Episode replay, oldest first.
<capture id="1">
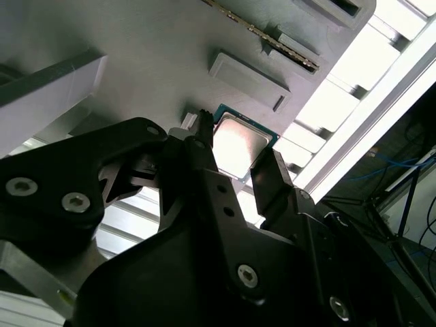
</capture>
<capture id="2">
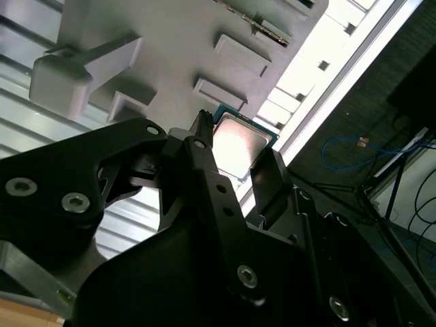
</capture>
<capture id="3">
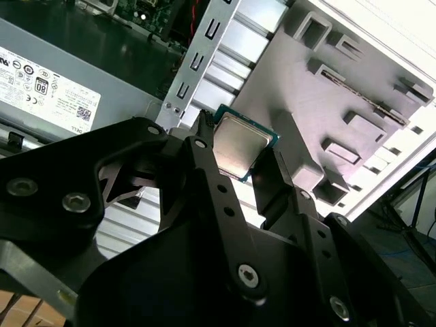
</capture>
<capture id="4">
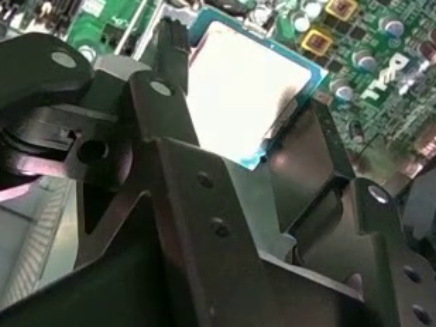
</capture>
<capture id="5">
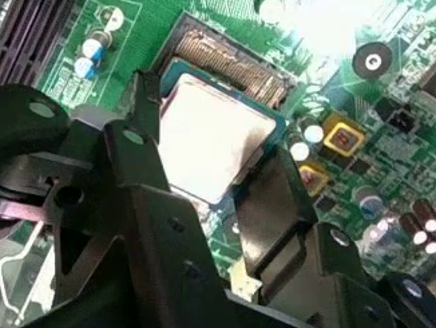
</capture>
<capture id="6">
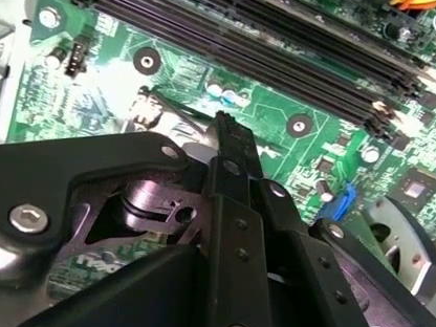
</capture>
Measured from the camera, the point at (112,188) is 100 mm away.
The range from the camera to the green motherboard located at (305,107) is 191 mm.
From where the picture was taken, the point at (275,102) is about 190 mm away.
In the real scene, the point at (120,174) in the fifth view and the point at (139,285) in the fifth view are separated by 27 mm, point to point.
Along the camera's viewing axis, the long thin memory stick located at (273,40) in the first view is 157 mm out.
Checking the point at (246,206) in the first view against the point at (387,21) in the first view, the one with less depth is the point at (387,21) in the first view.
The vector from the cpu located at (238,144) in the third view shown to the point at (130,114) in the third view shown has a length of 103 mm.
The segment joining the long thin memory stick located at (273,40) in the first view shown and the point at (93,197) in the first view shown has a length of 134 mm.
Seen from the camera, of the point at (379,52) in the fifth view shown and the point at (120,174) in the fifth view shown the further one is the point at (379,52) in the fifth view shown.
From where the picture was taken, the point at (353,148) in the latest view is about 203 mm away.
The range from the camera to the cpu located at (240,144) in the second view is 154 mm.
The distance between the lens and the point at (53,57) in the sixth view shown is 166 mm.
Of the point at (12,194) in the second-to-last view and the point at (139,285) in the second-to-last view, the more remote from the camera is the point at (12,194) in the second-to-last view.
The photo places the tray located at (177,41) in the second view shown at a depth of 267 mm.
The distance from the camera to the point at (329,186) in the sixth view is 213 mm.
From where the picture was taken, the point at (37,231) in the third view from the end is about 301 mm away.
